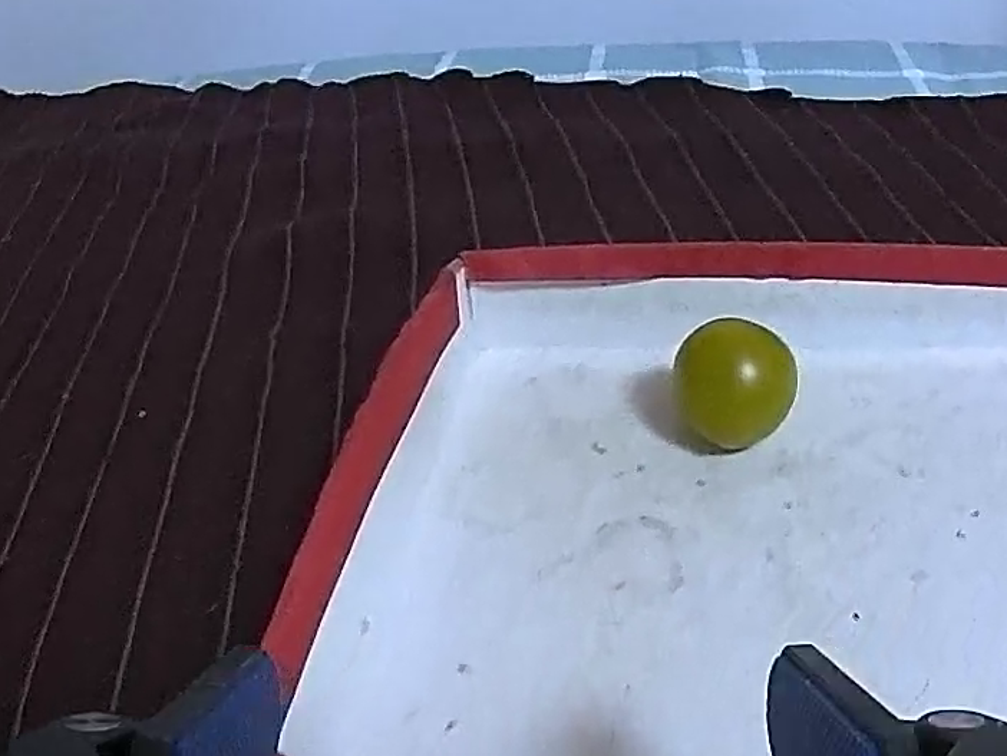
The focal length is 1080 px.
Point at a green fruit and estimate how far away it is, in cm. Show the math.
Position in the image: (732, 369)
Edge pixels: (704, 439), (760, 326)
Span in the image = √((760 - 704)² + (439 - 326)²) = 126 px
True span ≈ 3.3 cm
Depth = focal length × true span / span in the image = 1080 × 3.3 / 126 = 28.3 cm
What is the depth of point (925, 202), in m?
0.406
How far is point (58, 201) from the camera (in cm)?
48.3
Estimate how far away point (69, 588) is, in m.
0.264
